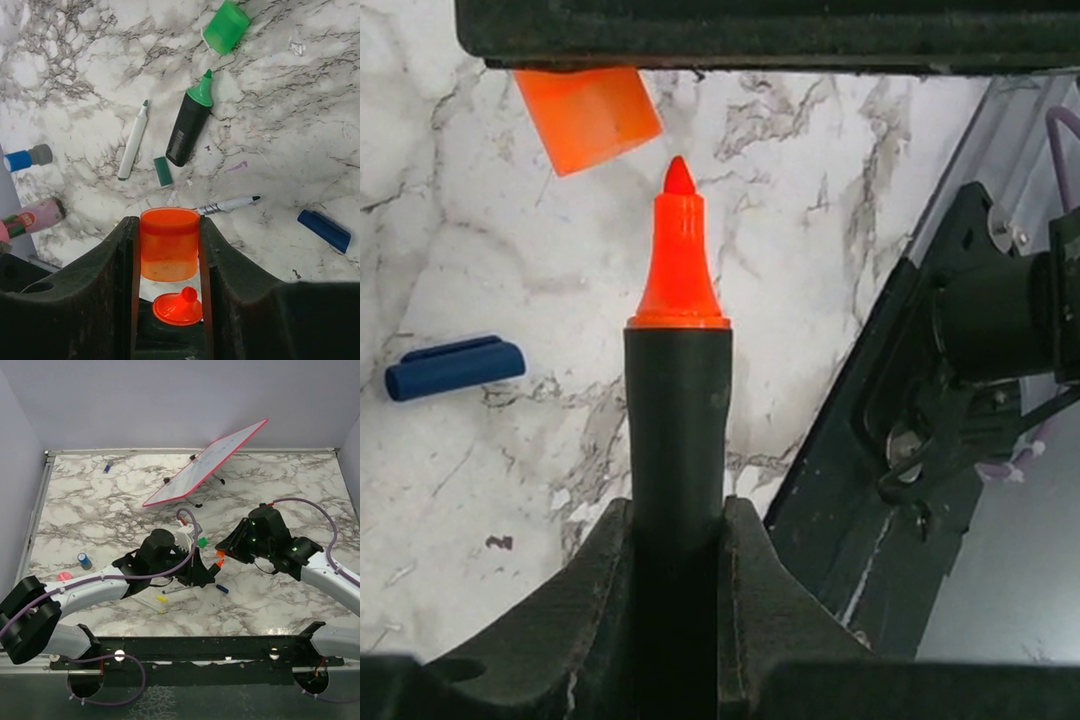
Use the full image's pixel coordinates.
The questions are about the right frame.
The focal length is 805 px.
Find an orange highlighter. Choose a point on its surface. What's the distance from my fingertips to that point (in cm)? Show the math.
Where the fingertips would meet: pixel (683, 516), depth ≈ 14.9 cm
Orange highlighter: pixel (681, 426), depth ≈ 11.8 cm
Ahead = object depth - fingertip depth = 11.8 - 14.9 = -3.1 cm
Right of the fingertips ≈ 0.1 cm
Down from the fingertips ≈ -1.7 cm
Distance = sqrt(ahead^2 + right^2 + down^2) = sqrt((-3.1)^2 + 0.1^2 + (-1.7)^2) = 3.5 cm
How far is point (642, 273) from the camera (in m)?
0.307
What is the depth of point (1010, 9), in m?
0.082
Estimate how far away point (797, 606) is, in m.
0.094
